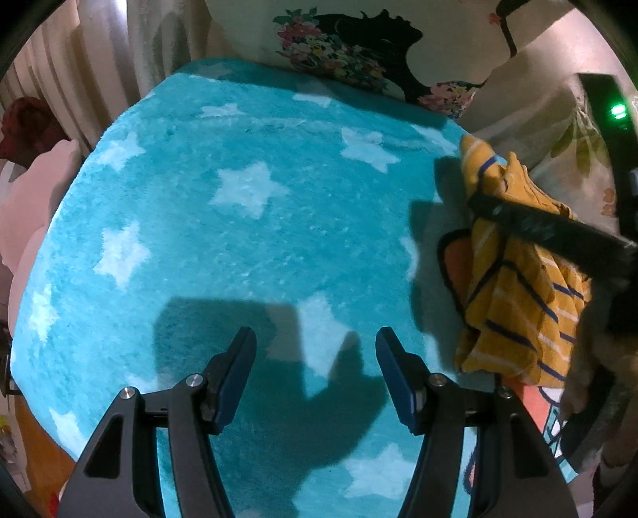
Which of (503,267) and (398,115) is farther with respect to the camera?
(398,115)

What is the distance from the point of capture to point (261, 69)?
0.234 m

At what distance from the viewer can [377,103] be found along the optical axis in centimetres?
23.3

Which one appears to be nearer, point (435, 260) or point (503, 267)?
point (503, 267)

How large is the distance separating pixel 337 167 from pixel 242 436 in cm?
20.8

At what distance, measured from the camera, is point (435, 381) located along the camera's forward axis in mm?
72

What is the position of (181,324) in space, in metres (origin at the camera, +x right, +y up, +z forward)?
(-0.085, -0.036, 0.135)

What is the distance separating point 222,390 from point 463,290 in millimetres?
185

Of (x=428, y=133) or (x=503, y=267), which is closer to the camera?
(x=503, y=267)

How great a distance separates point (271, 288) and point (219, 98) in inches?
8.57

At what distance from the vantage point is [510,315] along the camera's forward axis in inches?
4.49

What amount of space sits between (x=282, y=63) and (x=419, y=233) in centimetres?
25.7

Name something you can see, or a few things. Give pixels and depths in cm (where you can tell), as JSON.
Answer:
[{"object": "bare blanket", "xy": [239, 248], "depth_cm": 15.7}, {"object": "curtain", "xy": [79, 60]}]

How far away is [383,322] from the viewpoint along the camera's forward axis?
6.08 inches

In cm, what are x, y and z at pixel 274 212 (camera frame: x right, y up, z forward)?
(-2.9, 3.8, 16.9)

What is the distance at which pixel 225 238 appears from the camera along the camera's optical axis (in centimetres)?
15.7

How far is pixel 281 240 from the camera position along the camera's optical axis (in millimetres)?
163

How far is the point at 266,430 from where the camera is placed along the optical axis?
0.400 feet
